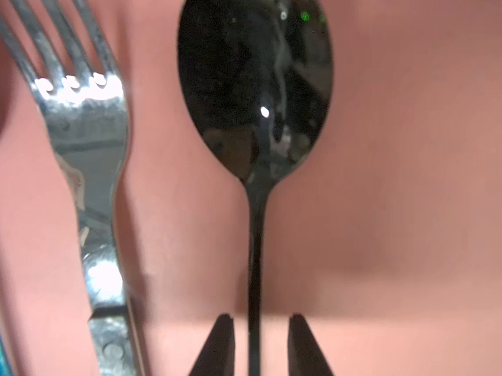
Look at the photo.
What's the horizontal offset of the grey-handled fork at (89, 129) from the tool tip in this view in cm? Say it as you would aloud.
Answer: Five centimetres to the left.
Teleop check — nudging the hand 3 centimetres forward, would it still be short of the grey-handled fork at (89, 129)?
Answer: No.
As seen by the hand camera, should the hand move up or down to line up on the grey-handled fork at (89, 129)?
Answer: Up.
